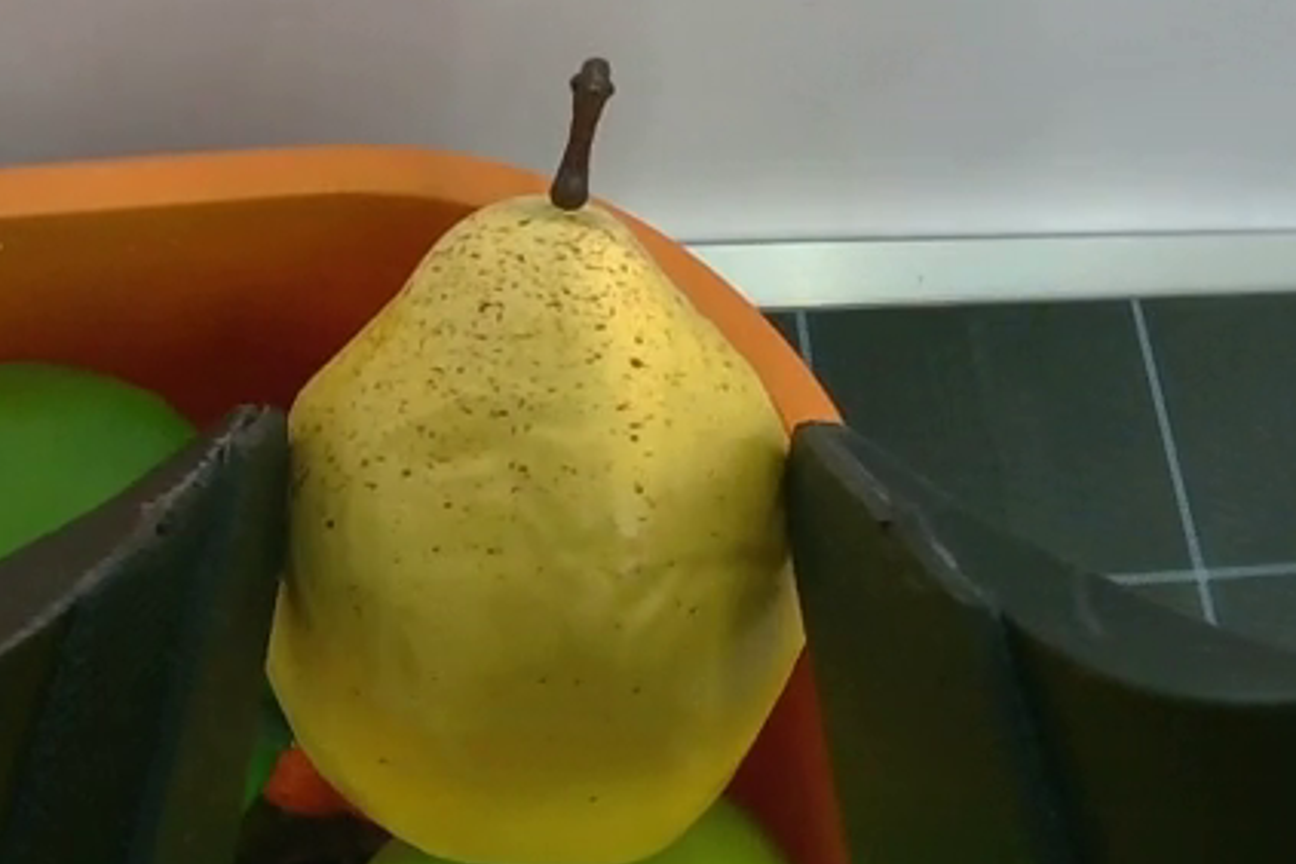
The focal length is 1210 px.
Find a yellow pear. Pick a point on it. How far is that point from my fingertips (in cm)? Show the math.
Where the fingertips would meet: pixel (539, 445), depth ≈ 14.9 cm
Yellow pear: pixel (540, 626), depth ≈ 12.0 cm
Forward = object depth - fingertip depth = 12.0 - 14.9 = -2.9 cm
Right of the fingertips ≈ 0.1 cm
Down from the fingertips ≈ 1.5 cm
Distance = √(forward² + right² + down²) = √((-2.9)² + 0.1² + 1.5²) = 3.3 cm
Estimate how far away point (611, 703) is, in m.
0.123
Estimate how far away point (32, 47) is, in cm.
24.8
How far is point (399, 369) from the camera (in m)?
0.129
